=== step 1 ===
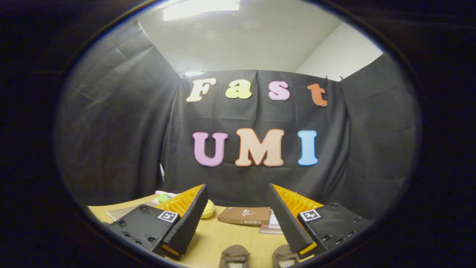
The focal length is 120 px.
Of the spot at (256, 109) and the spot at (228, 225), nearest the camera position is the spot at (228, 225).
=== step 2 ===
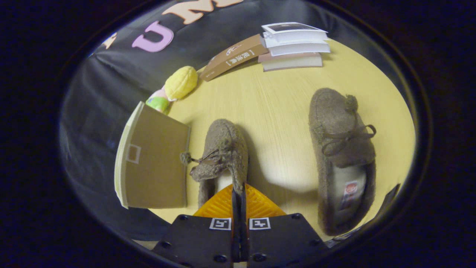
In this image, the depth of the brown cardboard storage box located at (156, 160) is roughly 22 centimeters.
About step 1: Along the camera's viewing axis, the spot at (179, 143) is 106 centimeters out.
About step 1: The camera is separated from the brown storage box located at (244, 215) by 51 centimeters.
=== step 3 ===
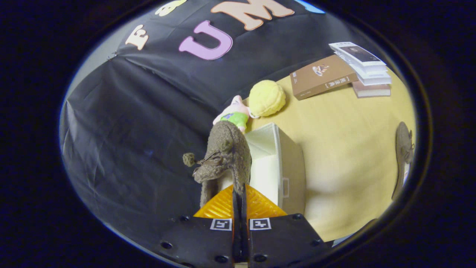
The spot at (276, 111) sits 45 centimeters from the camera.
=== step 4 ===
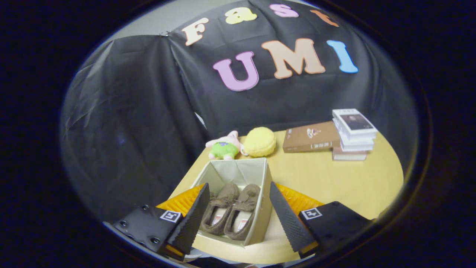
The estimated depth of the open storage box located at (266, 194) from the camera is 26 centimeters.
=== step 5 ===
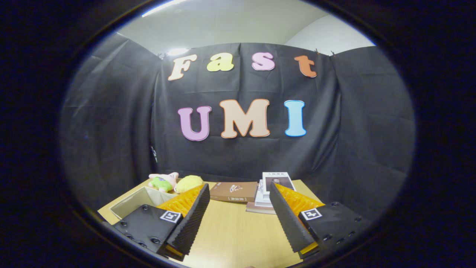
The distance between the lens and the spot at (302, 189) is 64 centimeters.
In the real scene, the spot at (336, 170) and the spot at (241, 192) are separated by 86 centimeters, point to point.
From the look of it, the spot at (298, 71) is 82 centimeters from the camera.
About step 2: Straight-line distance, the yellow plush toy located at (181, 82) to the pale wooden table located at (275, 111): 38 centimeters.
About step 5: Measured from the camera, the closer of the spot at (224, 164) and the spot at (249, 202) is the spot at (249, 202).
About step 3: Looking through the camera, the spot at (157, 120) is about 64 centimeters away.
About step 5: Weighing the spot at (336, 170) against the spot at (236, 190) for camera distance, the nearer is the spot at (236, 190).
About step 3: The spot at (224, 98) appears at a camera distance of 93 centimeters.
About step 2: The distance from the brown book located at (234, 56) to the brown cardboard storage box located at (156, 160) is 38 centimeters.
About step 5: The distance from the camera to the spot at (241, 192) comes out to 58 centimeters.
